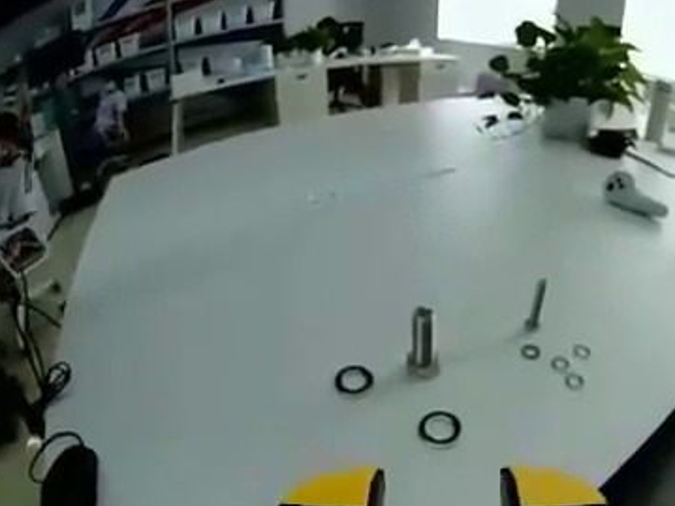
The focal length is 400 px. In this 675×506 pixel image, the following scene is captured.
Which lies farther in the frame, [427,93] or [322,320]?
[427,93]

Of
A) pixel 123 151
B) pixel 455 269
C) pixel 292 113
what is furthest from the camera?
pixel 123 151

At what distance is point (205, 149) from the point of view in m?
1.105

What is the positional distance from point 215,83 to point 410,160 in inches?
100.65

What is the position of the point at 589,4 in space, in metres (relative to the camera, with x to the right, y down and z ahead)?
(1.687, -1.942, 2.107)

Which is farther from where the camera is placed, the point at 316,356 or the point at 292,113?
the point at 292,113

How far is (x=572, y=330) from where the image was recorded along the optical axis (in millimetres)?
357

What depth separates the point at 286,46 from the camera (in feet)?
11.330

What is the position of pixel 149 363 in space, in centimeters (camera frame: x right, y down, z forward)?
(-21.8, 11.4, 40.2)

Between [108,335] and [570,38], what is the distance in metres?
1.187

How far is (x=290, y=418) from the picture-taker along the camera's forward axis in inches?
12.74

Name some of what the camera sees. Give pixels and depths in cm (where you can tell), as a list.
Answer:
- potted plant (572,72): 81.9 cm
- white table (279,249): 56.5 cm
- thinner threaded stud (536,303): 35.0 cm
- thick stud (422,341): 32.5 cm
- black mouse (70,499)

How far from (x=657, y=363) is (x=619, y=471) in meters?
0.143

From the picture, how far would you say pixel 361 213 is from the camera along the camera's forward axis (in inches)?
24.64

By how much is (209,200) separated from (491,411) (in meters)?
0.645

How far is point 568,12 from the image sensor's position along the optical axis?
7.530ft

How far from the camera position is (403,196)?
665 mm

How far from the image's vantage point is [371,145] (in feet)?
3.045
